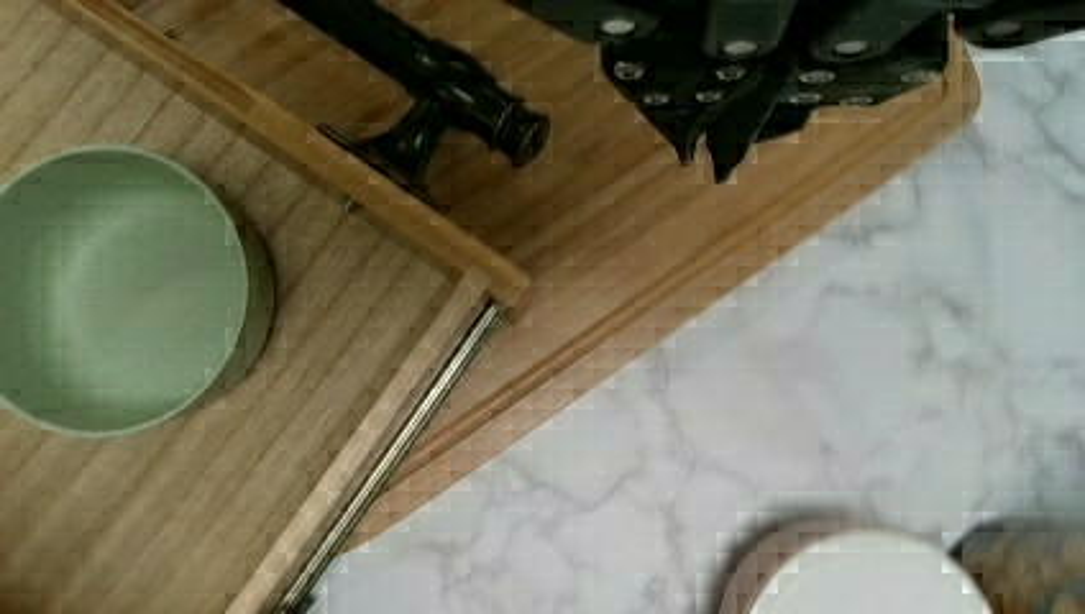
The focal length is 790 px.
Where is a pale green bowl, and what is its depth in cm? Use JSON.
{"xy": [136, 287], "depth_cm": 36.4}
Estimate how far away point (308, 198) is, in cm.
37.1
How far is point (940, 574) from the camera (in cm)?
33.8
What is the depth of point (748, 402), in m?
0.399
